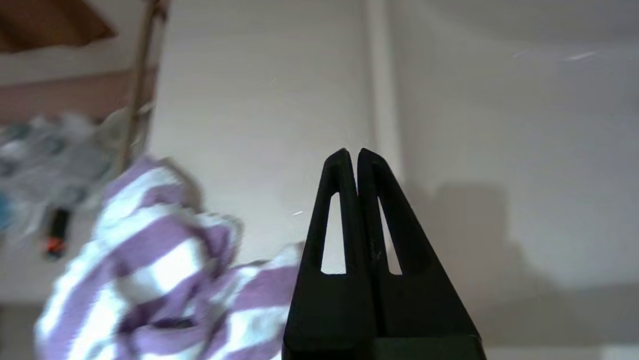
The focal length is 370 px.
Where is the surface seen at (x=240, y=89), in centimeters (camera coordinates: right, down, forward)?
(-7.5, -8.6, 35.4)

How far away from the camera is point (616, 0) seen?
1.145 ft

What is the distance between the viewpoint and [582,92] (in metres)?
0.364

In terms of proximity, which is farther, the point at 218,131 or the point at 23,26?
the point at 23,26

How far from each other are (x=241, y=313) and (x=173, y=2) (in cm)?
34.2

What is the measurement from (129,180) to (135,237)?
5.3cm

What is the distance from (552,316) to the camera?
0.293 m

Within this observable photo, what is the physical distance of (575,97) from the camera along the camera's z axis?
0.364 m

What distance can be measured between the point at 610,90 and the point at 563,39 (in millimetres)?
69

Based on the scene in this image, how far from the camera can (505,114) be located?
0.365 meters

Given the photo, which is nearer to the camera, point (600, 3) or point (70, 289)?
point (70, 289)

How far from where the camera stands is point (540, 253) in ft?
1.029

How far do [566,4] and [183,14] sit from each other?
388 millimetres

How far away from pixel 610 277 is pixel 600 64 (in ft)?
0.708

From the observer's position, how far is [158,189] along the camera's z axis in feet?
0.915

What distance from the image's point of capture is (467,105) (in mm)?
369

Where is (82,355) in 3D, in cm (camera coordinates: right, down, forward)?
(-13.7, 10.1, 21.2)

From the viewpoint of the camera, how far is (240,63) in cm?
36.4

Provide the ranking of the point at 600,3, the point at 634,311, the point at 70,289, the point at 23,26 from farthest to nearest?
1. the point at 23,26
2. the point at 600,3
3. the point at 634,311
4. the point at 70,289

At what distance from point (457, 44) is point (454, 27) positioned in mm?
18

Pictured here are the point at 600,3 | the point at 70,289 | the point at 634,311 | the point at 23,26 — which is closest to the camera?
the point at 70,289

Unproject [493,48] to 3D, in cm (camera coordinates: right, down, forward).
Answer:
(18.2, -13.7, 38.3)

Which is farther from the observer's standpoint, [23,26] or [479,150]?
[23,26]
